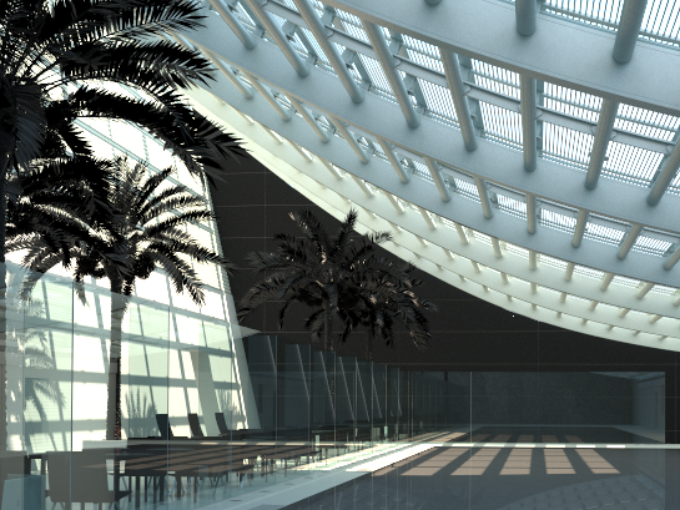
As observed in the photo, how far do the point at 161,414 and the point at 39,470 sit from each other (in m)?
3.35

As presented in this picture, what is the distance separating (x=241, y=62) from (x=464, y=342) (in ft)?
82.3

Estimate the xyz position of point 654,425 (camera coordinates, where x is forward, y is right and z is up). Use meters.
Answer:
(38.16, 11.34, -6.12)

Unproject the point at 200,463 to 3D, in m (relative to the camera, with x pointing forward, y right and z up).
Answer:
(14.93, -1.92, -2.87)

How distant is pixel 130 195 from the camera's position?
23.4m

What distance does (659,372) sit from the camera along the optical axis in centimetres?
3840

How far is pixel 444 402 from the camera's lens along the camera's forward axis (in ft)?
130

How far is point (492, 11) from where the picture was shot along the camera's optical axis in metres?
10.7

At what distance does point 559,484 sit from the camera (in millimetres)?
19624

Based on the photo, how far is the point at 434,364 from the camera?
135 feet

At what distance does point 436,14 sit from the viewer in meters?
10.8

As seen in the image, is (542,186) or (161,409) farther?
(542,186)

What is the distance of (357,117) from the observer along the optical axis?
1718cm

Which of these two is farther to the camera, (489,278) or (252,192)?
(252,192)

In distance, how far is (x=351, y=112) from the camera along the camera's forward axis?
17207mm

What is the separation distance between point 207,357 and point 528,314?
2641 centimetres

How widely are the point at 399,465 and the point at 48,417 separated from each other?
639 inches

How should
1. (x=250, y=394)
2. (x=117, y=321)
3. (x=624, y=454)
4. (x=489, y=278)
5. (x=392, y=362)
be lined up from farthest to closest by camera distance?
(x=392, y=362) → (x=489, y=278) → (x=624, y=454) → (x=250, y=394) → (x=117, y=321)

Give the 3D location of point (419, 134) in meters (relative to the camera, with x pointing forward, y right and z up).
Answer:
(16.97, 1.24, 1.83)

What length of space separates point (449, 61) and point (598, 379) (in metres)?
28.2

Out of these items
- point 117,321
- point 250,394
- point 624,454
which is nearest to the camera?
point 117,321

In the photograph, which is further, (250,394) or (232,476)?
(250,394)

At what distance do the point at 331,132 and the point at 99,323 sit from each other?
12.6 metres
